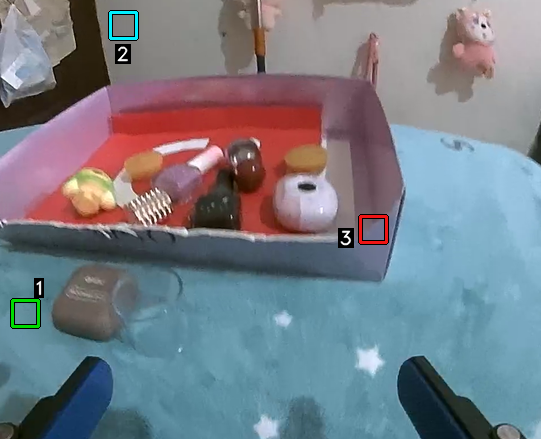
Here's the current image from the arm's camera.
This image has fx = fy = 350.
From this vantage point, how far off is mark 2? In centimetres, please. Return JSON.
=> {"result_cm": 117.5}
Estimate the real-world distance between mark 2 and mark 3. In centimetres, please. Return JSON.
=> {"result_cm": 143.5}
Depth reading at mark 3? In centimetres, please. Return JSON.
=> {"result_cm": 17.9}
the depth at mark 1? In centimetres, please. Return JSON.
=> {"result_cm": 19.1}
